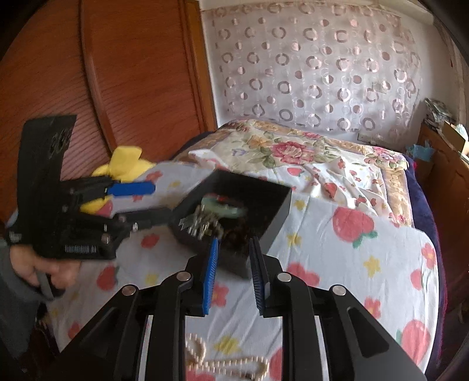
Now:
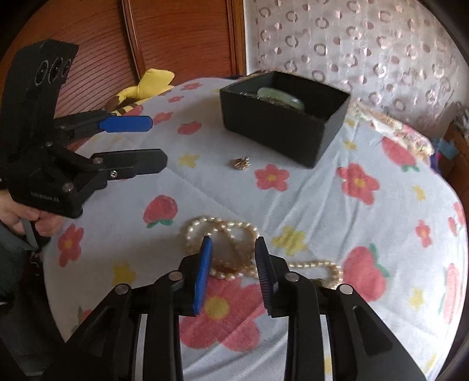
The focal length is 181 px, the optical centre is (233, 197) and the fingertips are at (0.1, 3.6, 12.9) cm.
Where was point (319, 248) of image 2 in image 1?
[249, 350]
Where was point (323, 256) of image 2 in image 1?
[253, 354]
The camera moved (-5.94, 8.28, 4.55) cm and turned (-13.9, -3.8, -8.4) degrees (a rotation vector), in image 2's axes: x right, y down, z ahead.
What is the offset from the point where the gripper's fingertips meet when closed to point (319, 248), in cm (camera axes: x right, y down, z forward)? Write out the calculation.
Same point in image 1: (249, 350)
Lens distortion: too large to triangulate
Estimated depth ~ 12.5 cm
Right of the camera ~ 6.6 cm
Down from the camera ~ 4.0 cm
Offset = (right, down, depth) - fingertips = (6.6, 4.0, 12.5) - (0.1, 3.6, 12.9) = (6.5, 0.4, -0.4) cm
Would the fingertips close on that exact spot? no
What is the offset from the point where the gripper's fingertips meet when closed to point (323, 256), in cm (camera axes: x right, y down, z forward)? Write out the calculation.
Same point in image 1: (253, 354)
Lens distortion: too large to triangulate
Estimated depth ~ 12.0 cm
Right of the camera ~ 6.8 cm
Down from the camera ~ 4.4 cm
Offset = (right, down, depth) - fingertips = (6.8, 4.4, 12.0) - (0.1, 3.6, 12.9) = (6.7, 0.8, -0.9) cm
Would the fingertips close on that exact spot? no
